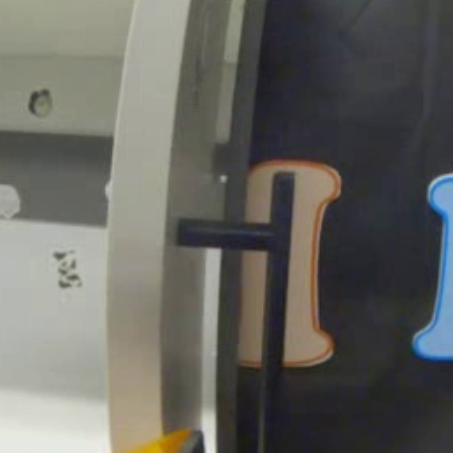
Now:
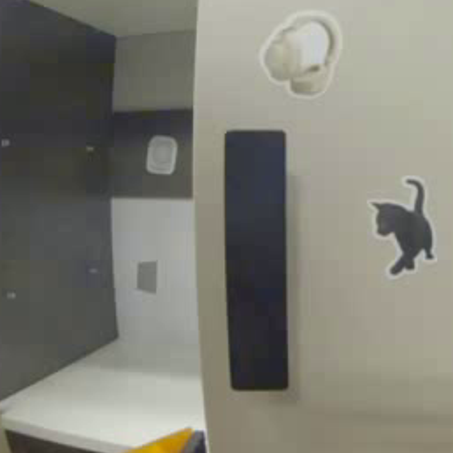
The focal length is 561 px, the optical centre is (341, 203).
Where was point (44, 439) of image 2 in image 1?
out of view
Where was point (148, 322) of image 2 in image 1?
out of view
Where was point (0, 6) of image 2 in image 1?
out of view
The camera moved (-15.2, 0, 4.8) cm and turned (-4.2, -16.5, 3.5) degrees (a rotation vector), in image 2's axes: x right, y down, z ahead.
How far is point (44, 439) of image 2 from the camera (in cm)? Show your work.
In image 1: out of view, so can't triangulate
Depth by eye ≈ 43.1 cm
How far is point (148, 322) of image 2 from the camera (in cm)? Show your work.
In image 1: out of view, so can't triangulate
Depth by eye ≈ 69.8 cm
